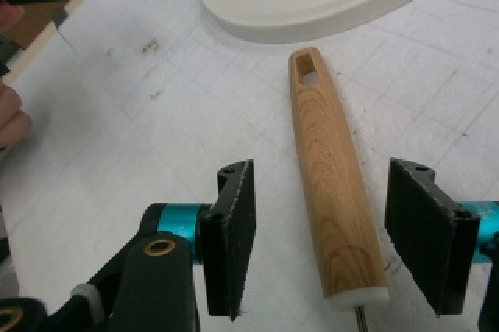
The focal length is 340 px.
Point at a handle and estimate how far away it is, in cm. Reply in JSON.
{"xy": [331, 167], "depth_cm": 13.5}
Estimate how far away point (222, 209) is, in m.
0.076
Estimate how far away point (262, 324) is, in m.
0.133
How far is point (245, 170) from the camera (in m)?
0.098
